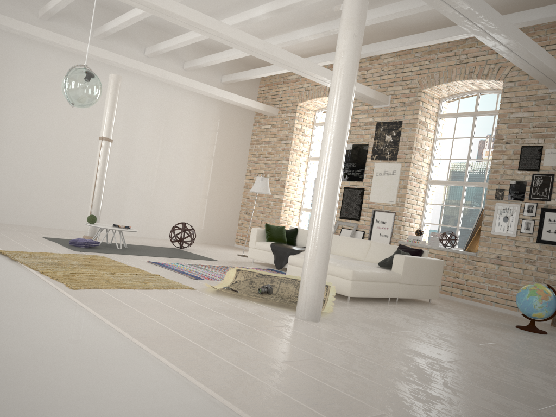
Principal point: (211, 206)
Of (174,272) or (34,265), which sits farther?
(174,272)

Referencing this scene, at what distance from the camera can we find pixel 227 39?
24.2ft

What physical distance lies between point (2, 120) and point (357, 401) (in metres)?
8.67

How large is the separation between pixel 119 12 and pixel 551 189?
8.67 metres

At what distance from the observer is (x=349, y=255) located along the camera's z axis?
830 centimetres

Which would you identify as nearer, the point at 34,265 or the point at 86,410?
the point at 86,410

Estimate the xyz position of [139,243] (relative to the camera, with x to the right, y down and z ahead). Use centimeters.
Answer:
(-144, 75, 965)

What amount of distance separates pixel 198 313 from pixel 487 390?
219 centimetres

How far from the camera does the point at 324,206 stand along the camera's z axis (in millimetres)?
4571

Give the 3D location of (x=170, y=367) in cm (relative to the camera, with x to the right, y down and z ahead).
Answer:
(-24, 93, 277)

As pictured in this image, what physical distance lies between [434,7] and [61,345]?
517 centimetres

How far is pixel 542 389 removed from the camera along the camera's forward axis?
11.3 feet

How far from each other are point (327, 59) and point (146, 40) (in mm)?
4113

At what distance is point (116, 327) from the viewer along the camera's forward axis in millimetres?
3370

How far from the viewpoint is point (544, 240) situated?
7222mm

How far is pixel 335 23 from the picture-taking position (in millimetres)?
7877

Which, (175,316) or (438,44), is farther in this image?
(438,44)

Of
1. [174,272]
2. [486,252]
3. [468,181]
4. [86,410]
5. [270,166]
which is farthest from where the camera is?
[270,166]

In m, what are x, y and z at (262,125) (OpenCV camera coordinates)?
(1.34, -2.12, 12.68)

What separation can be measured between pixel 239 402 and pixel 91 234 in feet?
23.1

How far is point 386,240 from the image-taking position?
367 inches

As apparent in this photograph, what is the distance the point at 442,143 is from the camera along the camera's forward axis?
941 cm

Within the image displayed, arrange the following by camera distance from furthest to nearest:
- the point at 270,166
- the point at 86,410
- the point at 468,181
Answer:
the point at 270,166 → the point at 468,181 → the point at 86,410
